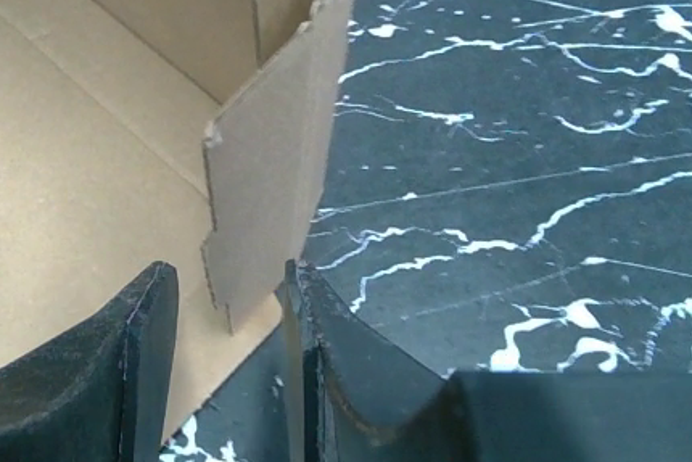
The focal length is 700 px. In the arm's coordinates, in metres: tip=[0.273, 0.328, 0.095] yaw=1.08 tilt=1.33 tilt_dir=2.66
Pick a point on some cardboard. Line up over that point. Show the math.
Cardboard: pixel (12, 113)
Going straight down, the gripper lands at: (248, 359)
Error right in the image ≈ -0.088 m
Error up in the image ≈ 0.092 m
Image right, in the arm's axes = (cos(yaw), sin(yaw)) = (cos(1.08), sin(1.08)) = (0.471, 0.882)
Image up, in the arm's axes = (-sin(yaw), cos(yaw)) = (-0.882, 0.471)
Move = error right × image right + error up × image up = -0.088 × (0.471, 0.882) + 0.092 × (-0.882, 0.471) = (-0.123, -0.034) m
New position = tip + move = (0.273, 0.328) + (-0.123, -0.034) = (0.150, 0.294) m
Length of the move = √((-0.123)² + (-0.034)²) = 0.128 m
Lined up to begin with (within 0.02 m)? 0.128 ≥ 0.02, so no
